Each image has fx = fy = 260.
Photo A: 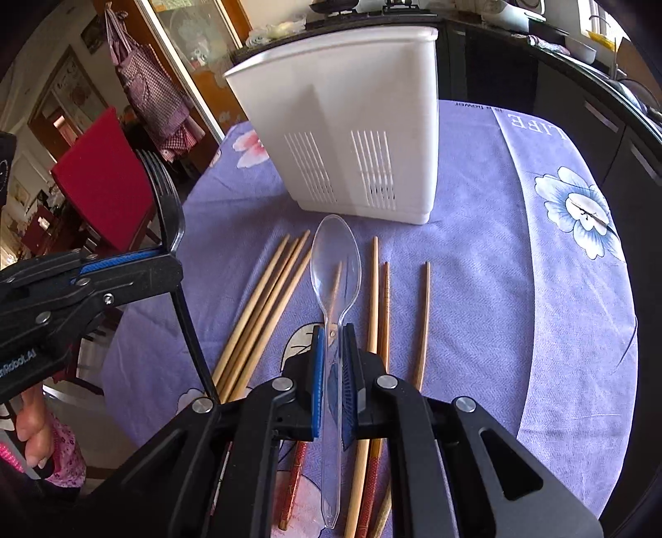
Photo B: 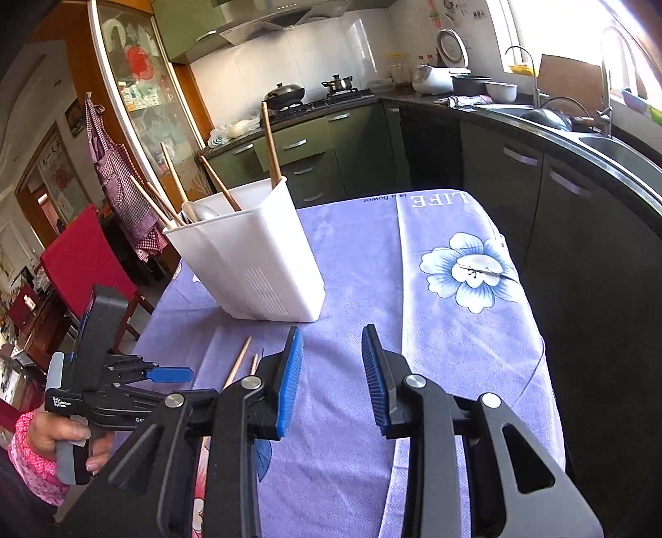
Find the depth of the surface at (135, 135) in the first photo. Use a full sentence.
The camera sees the surface at (135, 135) in the first photo at a depth of 1.337 meters.
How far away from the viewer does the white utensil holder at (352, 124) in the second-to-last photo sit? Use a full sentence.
The camera's distance to the white utensil holder at (352, 124) in the second-to-last photo comes out to 0.134 meters.
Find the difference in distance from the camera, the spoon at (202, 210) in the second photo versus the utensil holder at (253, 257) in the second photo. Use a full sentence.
Measured from the camera, the spoon at (202, 210) in the second photo sits behind the utensil holder at (253, 257) in the second photo by 0.041 meters.
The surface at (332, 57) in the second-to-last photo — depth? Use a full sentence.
Along the camera's viewing axis, the surface at (332, 57) in the second-to-last photo is 0.095 meters out.
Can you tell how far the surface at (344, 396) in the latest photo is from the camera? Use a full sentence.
From the lens, the surface at (344, 396) in the latest photo is about 0.218 meters away.
